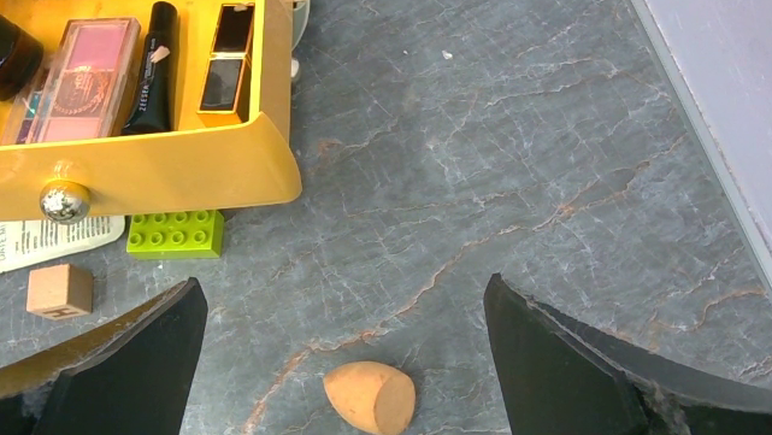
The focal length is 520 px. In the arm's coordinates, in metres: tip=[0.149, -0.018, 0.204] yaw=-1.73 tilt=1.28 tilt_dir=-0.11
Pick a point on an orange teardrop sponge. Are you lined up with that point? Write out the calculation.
Orange teardrop sponge: pixel (372, 397)
Spot straight below the gripper: (385, 367)
Gap right in the image ≈ -0.007 m
Gap up in the image ≈ -0.016 m
Image right, in the arm's axes = (cos(yaw), sin(yaw)) = (cos(-1.73), sin(-1.73)) = (-0.159, -0.987)
Image up, in the arm's axes = (-sin(yaw), cos(yaw)) = (0.987, -0.159)
Move = gap right * image right + gap up * image up = -0.007 * (-0.159, -0.987) + (-0.016) * (0.987, -0.159) = (-0.015, 0.009) m
Target = tip + move = (0.149, -0.018) + (-0.015, 0.009) = (0.134, -0.009) m
Distance to move = sqrt((-0.015)^2 + 0.009^2) = 0.017 m
Lined up (within 0.02 m)? 0.017 < 0.02, so yes
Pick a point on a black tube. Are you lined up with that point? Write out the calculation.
Black tube: pixel (153, 68)
Spot straight below the gripper: (385, 367)
Gap right in the image ≈ -0.125 m
Gap up in the image ≈ 0.161 m
Image right, in the arm's axes = (cos(yaw), sin(yaw)) = (cos(-1.73), sin(-1.73)) = (-0.159, -0.987)
Image up, in the arm's axes = (-sin(yaw), cos(yaw)) = (0.987, -0.159)
Move = gap right * image right + gap up * image up = -0.125 * (-0.159, -0.987) + 0.161 * (0.987, -0.159) = (0.179, 0.098) m
Target = tip + move = (0.149, -0.018) + (0.179, 0.098) = (0.328, 0.080) m
Distance to move = sqrt(0.179^2 + 0.098^2) = 0.204 m
Lined up (within 0.02 m)? 0.204 >= 0.02, so no
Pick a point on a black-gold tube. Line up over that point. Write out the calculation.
Black-gold tube: pixel (230, 62)
Spot straight below the gripper: (385, 367)
Gap right in the image ≈ -0.077 m
Gap up in the image ≈ 0.156 m
Image right, in the arm's axes = (cos(yaw), sin(yaw)) = (cos(-1.73), sin(-1.73)) = (-0.159, -0.987)
Image up, in the arm's axes = (-sin(yaw), cos(yaw)) = (0.987, -0.159)
Move = gap right * image right + gap up * image up = -0.077 * (-0.159, -0.987) + 0.156 * (0.987, -0.159) = (0.166, 0.051) m
Target = tip + move = (0.149, -0.018) + (0.166, 0.051) = (0.315, 0.033) m
Distance to move = sqrt(0.166^2 + 0.051^2) = 0.174 m
Lined up before the move (within 0.02 m)? 0.174 >= 0.02, so no
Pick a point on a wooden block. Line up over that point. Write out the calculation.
Wooden block: pixel (60, 291)
Spot straight below the gripper: (385, 367)
Gap right in the image ≈ -0.218 m
Gap up in the image ≈ 0.053 m
Image right, in the arm's axes = (cos(yaw), sin(yaw)) = (cos(-1.73), sin(-1.73)) = (-0.159, -0.987)
Image up, in the arm's axes = (-sin(yaw), cos(yaw)) = (0.987, -0.159)
Move = gap right * image right + gap up * image up = -0.218 * (-0.159, -0.987) + 0.053 * (0.987, -0.159) = (0.087, 0.207) m
Target = tip + move = (0.149, -0.018) + (0.087, 0.207) = (0.236, 0.189) m
Distance to move = sqrt(0.087^2 + 0.207^2) = 0.225 m
Lined up before the move (within 0.02 m)? 0.225 >= 0.02, so no
